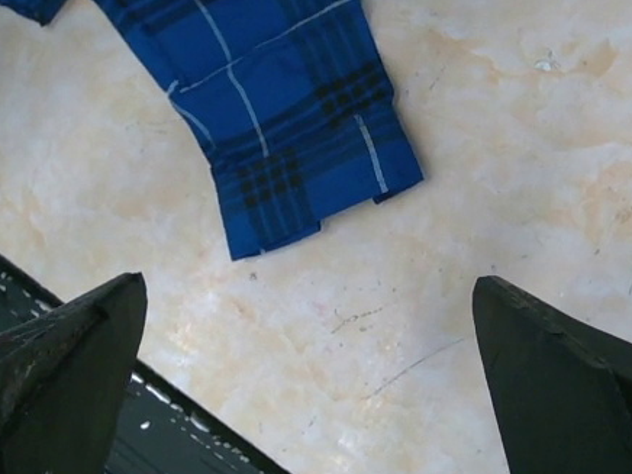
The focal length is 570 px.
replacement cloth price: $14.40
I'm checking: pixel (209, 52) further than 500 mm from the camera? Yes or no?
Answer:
no
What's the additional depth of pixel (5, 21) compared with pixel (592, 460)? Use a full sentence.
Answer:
Measured from the camera, pixel (5, 21) sits behind pixel (592, 460) by 346 mm.
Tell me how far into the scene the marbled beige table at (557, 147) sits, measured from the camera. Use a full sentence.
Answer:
The marbled beige table at (557, 147) is at a depth of 290 mm.
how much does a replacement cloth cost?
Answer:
$14.40
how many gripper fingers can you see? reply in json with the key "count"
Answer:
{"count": 2}
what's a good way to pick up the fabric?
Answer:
pinch a fold or edge and lift gently
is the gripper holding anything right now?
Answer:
no, nothing
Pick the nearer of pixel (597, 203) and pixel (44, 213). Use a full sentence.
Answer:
Comparing pixel (597, 203) with pixel (44, 213), the nearer to the camera is pixel (597, 203).
